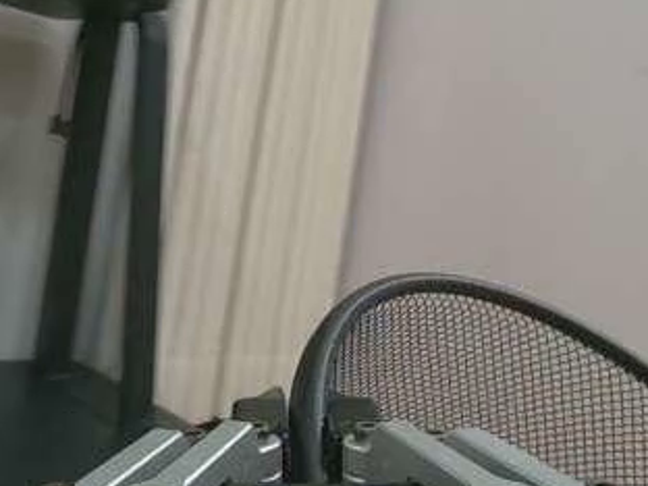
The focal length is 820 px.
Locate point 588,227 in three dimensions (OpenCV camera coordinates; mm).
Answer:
(340, -21, 1085)

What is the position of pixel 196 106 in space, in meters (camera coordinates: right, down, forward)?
(-0.177, -0.188, 1.116)

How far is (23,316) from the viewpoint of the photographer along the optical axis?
1145 millimetres

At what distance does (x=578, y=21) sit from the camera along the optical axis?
3.653 feet

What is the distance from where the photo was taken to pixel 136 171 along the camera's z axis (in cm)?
91.3

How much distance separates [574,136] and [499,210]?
14.7 centimetres

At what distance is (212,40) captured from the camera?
111.7cm

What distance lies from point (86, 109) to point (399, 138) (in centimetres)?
50.5

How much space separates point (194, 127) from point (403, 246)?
38.7 centimetres

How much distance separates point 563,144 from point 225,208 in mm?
473

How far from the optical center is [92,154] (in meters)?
1.046

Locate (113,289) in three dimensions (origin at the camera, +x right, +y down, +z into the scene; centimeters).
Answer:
(-30.1, 6.6, 114.9)

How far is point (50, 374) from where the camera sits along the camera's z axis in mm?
1078

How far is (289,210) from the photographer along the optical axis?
1.257m

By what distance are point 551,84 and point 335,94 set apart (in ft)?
1.071

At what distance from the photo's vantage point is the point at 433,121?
4.160 feet

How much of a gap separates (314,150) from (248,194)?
13.4cm

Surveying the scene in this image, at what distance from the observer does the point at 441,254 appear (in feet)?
4.086
